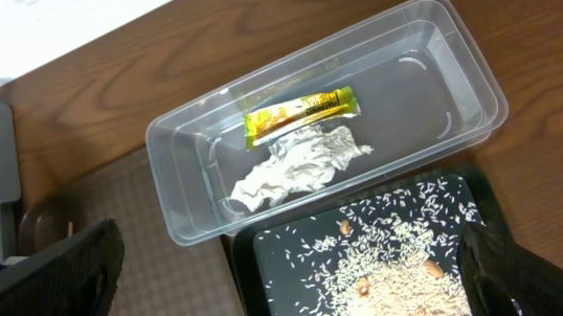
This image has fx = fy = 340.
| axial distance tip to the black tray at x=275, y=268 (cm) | 21.7 |
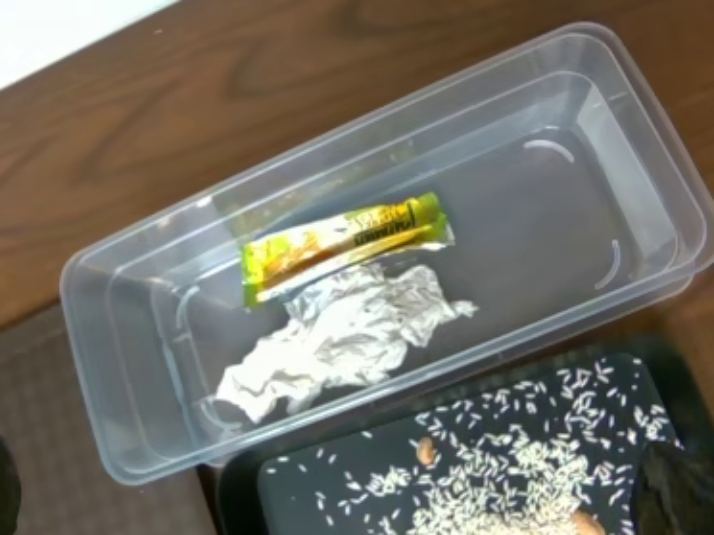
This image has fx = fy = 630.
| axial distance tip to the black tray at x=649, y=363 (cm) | 22.9 |
